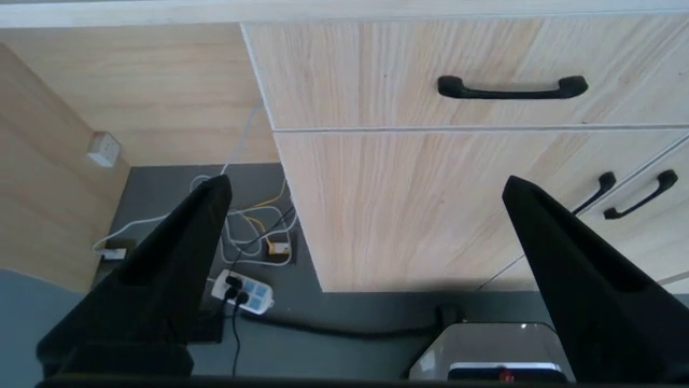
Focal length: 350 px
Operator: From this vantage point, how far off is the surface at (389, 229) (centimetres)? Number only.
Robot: 60.1
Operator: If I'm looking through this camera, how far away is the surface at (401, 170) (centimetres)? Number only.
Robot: 44.4
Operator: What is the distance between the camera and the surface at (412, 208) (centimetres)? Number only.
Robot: 53.7
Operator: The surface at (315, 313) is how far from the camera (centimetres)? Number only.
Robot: 98.2
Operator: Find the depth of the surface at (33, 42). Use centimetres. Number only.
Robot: 79.4
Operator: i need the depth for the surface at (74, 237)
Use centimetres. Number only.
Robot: 96.0
